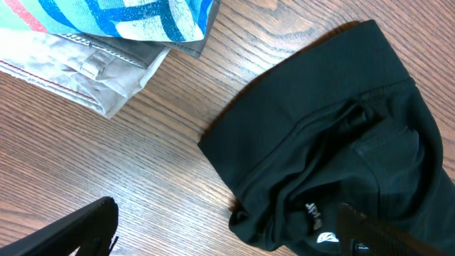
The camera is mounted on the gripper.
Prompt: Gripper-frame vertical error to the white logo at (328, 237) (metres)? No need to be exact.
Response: down: 0.10 m

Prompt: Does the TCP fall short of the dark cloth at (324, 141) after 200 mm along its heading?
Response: nope

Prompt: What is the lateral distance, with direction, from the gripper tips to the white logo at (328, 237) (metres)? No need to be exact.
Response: right: 0.09 m

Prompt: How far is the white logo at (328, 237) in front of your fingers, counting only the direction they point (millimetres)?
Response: 68 mm

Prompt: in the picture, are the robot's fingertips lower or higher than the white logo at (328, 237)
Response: higher

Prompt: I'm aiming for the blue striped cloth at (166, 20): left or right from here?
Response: left

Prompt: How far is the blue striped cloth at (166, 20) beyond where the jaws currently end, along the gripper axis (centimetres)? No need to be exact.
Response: 6 cm

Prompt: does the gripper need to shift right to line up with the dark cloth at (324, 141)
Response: yep

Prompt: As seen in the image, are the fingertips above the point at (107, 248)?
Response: yep

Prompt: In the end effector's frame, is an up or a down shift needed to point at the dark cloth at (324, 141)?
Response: down

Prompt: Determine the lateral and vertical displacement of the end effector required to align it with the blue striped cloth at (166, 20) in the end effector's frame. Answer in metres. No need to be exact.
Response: left: 0.03 m; up: 0.07 m

